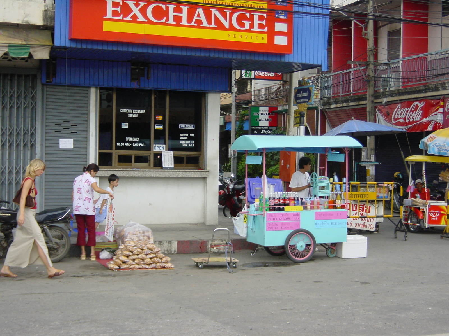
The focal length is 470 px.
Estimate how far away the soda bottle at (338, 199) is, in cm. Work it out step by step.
Edges: (338, 192), (338, 208)
Physical size ≈ 31.7 cm
Size in pixels = 208 − 192 = 16 px
Distance from the camera = focal length × physical size ÷ size in pixels = 470 × 31.7 ÷ 16 = 931.2 cm
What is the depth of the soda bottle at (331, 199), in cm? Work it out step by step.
Edges: (333, 191), (330, 208)
Physical size ≈ 33.6 cm
Size in pixels = √((333 − 330)² + (208 − 191)²) = 17 px
Distance from the camera = focal length × physical size ÷ size in pixels = 470 × 33.6 ÷ 17 = 928.9 cm
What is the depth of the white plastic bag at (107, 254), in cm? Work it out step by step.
Edges: (99, 254), (113, 253)
Physical size ≈ 26.8 cm
Size in pixels = √((113 − 99)² + (254 − 253)²) = 14 px
Distance from the camera = focal length × physical size ÷ size in pixels = 470 × 26.8 ÷ 14 = 899.7 cm
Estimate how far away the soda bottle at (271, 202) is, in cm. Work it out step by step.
Edges: (271, 193), (271, 211)
Physical size ≈ 32.2 cm
Size in pixels = 211 − 193 = 18 px
Distance from the camera = focal length × physical size ÷ size in pixels = 470 × 32.2 ÷ 18 = 840.8 cm
